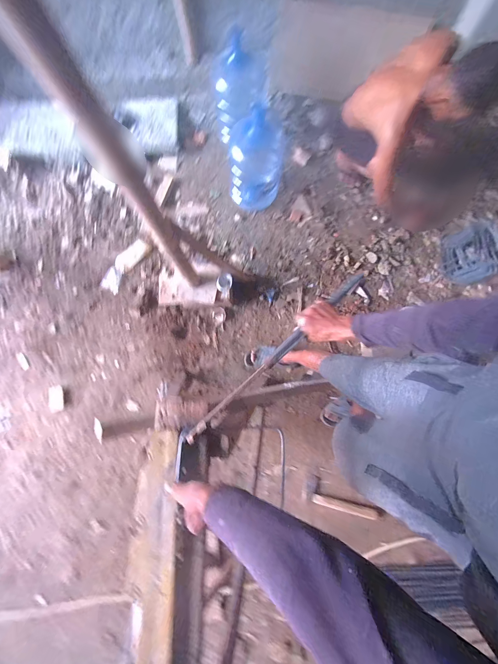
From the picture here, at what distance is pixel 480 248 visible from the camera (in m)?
1.503

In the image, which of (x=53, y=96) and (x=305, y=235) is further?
(x=53, y=96)

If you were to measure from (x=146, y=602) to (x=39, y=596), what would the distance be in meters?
1.254

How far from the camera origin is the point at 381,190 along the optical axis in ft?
5.216

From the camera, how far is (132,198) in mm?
1640

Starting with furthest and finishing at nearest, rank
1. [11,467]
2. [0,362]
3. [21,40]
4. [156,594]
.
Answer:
[21,40] > [0,362] > [11,467] > [156,594]

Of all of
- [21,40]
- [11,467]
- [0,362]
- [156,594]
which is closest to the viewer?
[156,594]

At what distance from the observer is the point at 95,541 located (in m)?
1.271

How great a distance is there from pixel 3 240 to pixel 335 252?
2082mm

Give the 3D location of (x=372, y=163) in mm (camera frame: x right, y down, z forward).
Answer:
(674, -923, 1423)

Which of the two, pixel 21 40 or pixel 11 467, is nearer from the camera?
pixel 11 467

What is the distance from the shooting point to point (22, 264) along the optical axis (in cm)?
166.6

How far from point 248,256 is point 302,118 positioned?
102.7 cm

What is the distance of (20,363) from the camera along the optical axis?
1.417 meters

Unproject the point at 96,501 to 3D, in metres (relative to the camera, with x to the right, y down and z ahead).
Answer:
(-0.761, 0.846, 1.302)

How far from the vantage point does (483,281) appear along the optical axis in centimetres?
149.7

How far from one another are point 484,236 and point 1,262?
2.907 m

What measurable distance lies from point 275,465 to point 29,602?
4.208 ft

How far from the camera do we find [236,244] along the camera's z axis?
60.30 inches

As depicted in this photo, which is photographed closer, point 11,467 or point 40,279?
point 11,467

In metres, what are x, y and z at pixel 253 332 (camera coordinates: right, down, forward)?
(0.027, 0.003, 1.452)

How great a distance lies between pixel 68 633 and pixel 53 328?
143.2 cm

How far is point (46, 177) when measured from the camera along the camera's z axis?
1.731 m
